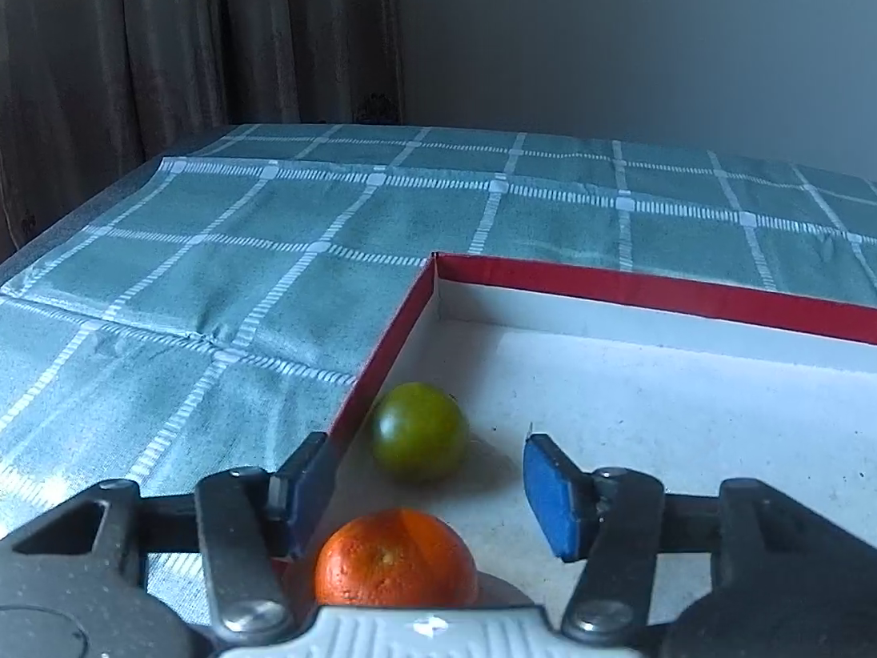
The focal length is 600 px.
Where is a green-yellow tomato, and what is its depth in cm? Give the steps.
Position in the image: (415, 426)
Opposite edges: (371, 431), (468, 431)
Size in the image = 468 - 371 = 97 px
True size ≈ 3.2 cm
Distance = focal length × true size / size in the image = 600 × 3.2 / 97 = 19.8 cm
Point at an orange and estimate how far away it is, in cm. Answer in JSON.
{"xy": [389, 559], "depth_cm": 14.4}
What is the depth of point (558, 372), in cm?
25.2
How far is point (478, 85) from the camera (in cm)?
117.0
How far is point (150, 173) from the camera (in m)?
0.486
